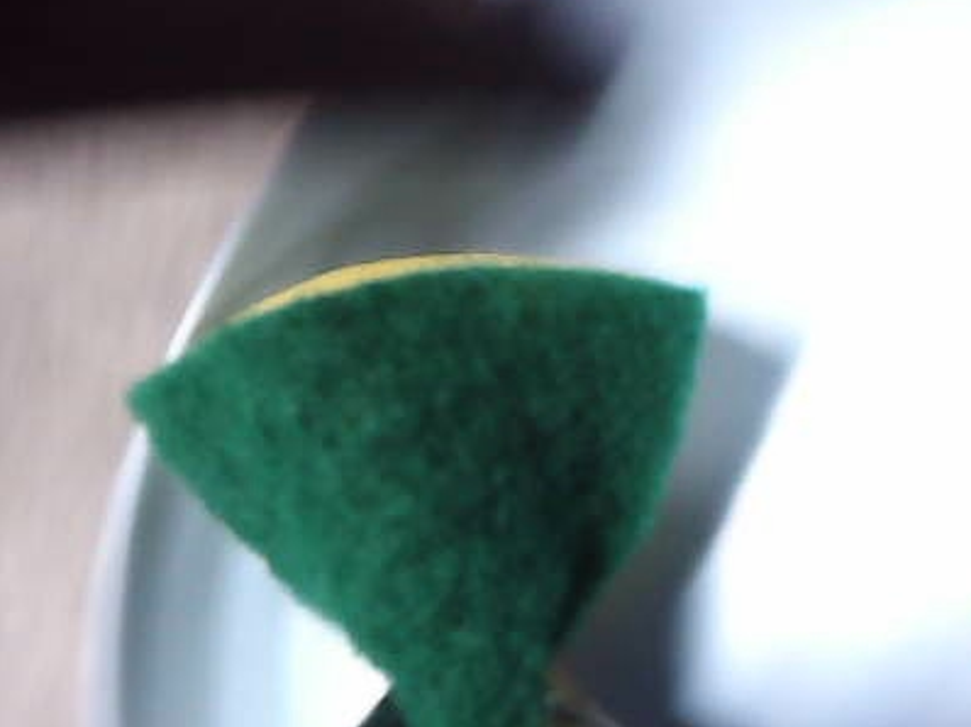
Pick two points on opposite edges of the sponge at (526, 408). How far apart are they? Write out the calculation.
Physical size ≈ 5.0 cm
Endpoints: (307, 601), (667, 286)
Size in the image = √((667 - 307)² + (601 - 286)²) = 478 px
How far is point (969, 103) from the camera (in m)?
0.169
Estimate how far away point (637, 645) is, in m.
0.190
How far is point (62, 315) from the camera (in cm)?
34.5
